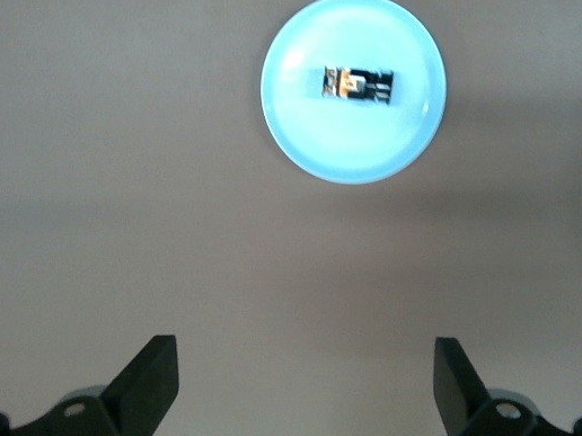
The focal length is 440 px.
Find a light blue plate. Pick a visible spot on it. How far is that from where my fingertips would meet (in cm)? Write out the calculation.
Where the fingertips would meet: pixel (305, 361), depth ≈ 16.4 cm
Light blue plate: pixel (347, 141), depth ≈ 46.8 cm
Forward = object depth - fingertip depth = 46.8 - 16.4 = 30.4 cm
Right of the fingertips ≈ 2.6 cm
Down from the fingertips ≈ -12.1 cm
Straight-line distance = sqrt(forward^2 + right^2 + down^2) = sqrt(30.4^2 + 2.6^2 + (-12.1)^2) = 32.8 cm
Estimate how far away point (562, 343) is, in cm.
53.9
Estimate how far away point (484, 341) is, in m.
0.537
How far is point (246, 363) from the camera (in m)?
0.544
